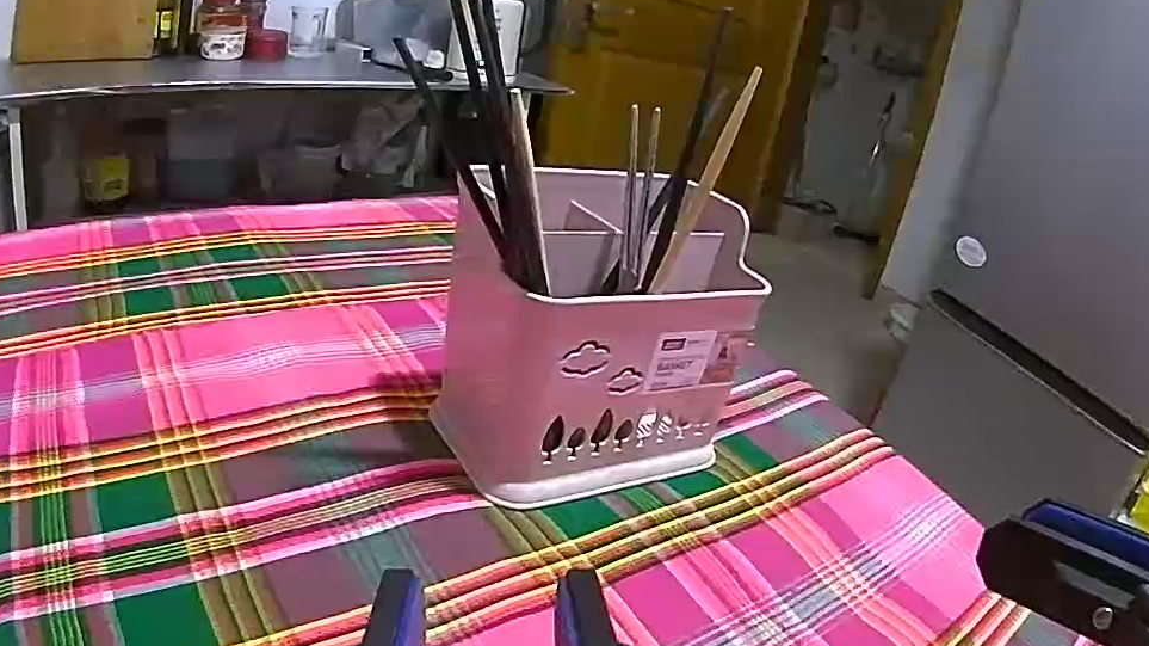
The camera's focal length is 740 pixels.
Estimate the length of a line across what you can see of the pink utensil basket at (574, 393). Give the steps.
Actual size ≈ 15.4 cm
Edges: (448, 324), (740, 363)
Size in pixels = √((740 - 448)² + (363 - 324)²) = 295 px
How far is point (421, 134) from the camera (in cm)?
169.1
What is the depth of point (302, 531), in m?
0.32
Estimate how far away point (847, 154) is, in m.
3.54
